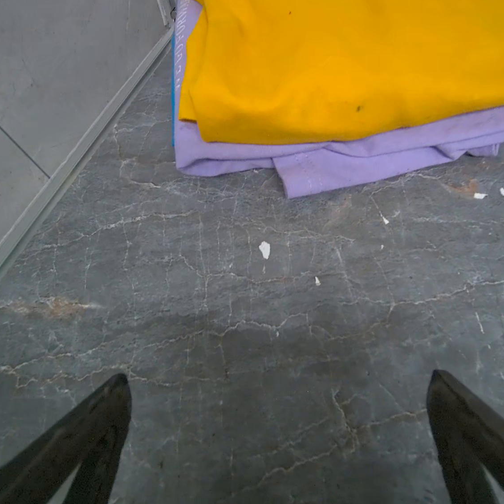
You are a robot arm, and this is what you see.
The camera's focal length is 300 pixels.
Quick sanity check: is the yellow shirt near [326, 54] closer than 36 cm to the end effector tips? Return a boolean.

True

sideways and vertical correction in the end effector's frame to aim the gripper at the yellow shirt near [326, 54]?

Right by 2.4 cm / up by 9.2 cm

